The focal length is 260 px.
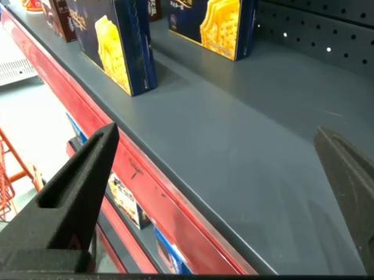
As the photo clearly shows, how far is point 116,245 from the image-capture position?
0.879 metres

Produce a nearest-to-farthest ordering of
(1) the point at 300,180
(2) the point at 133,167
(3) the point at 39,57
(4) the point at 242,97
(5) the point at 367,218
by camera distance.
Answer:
(5) the point at 367,218 → (1) the point at 300,180 → (2) the point at 133,167 → (4) the point at 242,97 → (3) the point at 39,57

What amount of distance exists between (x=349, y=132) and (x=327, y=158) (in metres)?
0.167

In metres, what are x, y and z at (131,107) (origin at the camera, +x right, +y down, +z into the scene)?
(-0.061, -0.036, 0.285)

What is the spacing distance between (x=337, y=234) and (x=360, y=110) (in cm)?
16.3

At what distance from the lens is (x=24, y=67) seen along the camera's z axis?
1875mm

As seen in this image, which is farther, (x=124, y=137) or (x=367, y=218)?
(x=124, y=137)

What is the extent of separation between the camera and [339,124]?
25.0 centimetres

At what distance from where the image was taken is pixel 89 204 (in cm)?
9.0

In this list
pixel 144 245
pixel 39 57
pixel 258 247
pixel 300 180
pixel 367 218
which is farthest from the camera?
pixel 144 245

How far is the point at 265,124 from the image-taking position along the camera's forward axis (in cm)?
25.5

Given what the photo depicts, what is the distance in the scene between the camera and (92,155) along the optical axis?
100 millimetres

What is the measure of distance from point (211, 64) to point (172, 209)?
22.8 centimetres

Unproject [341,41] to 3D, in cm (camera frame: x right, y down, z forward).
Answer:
(20.3, -13.1, 32.2)

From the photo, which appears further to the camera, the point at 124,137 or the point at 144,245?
the point at 144,245

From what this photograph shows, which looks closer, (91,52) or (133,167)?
(133,167)

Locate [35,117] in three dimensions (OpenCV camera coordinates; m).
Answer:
(-0.953, -0.145, 1.648)

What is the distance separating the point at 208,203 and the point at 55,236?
13.4cm

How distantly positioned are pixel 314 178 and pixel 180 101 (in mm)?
160

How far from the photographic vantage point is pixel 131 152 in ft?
0.785

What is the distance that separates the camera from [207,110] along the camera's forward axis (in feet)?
0.903

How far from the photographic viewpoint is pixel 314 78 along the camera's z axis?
0.318 metres

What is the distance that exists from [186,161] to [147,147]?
4.2 cm
